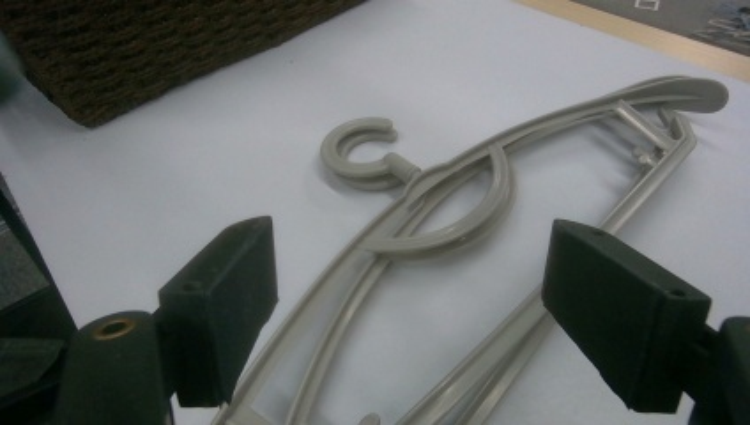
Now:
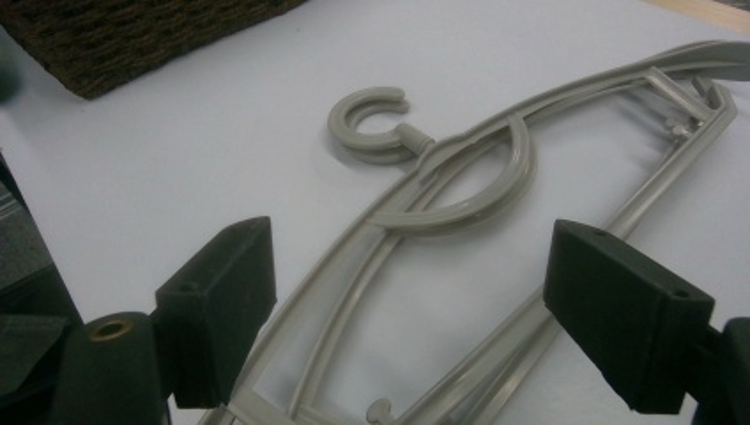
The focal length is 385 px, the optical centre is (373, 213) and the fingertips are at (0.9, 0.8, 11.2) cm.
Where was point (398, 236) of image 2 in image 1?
[387, 260]
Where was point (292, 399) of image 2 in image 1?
[288, 416]
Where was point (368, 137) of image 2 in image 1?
[359, 165]
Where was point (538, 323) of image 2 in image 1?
[522, 335]
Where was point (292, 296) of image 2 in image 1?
[288, 318]
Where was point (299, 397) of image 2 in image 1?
[295, 414]
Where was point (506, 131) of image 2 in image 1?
[487, 160]
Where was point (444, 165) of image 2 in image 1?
[430, 192]
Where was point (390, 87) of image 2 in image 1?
[378, 118]
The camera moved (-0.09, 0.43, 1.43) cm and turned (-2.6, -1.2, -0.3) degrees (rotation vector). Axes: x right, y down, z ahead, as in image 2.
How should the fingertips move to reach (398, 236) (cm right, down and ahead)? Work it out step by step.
Match in image 1: (387, 260)
Lens distortion: small
Corrected for the turn = (387, 260) rotated by (2.6, 1.2, 0.3) degrees = (395, 242)
Disparity in y = 242 − 236 = 6 px, too small to triangulate
Depth ≈ 20.6 cm
Right of the camera = (x − centre x) × depth / focal length = (398 − 373) × 20.6 / 385 = 1.3 cm
Down from the camera = (y − centre y) × depth / focal length = (236 − 213) × 20.6 / 385 = 1.2 cm
Offset = (right, down, depth) − fingertips = (1.3, 1.2, 20.6) − (0.9, 0.8, 11.2) = (0.4, 0.4, 9.4) cm
If I closed now, would that point be between the fingertips? no
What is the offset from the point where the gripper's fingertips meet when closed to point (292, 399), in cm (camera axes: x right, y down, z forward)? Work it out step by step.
Match in image 1: (288, 416)
Lens distortion: small
Corrected for the turn = (288, 416) rotated by (2.6, 1.2, 0.3) degrees = (297, 393)
Disparity in y = 393 − 399 = -6 px, too small to triangulate
Depth ≈ 15.8 cm
Right of the camera = (x − centre x) × depth / focal length = (292 − 373) × 15.8 / 385 = -3.3 cm
Down from the camera = (y − centre y) × depth / focal length = (399 − 213) × 15.8 / 385 = 7.6 cm
Offset = (right, down, depth) − fingertips = (-3.3, 7.6, 15.8) − (0.9, 0.8, 11.2) = (-4.2, 6.8, 4.6) cm
If I closed now, would that point be between the fingertips? no
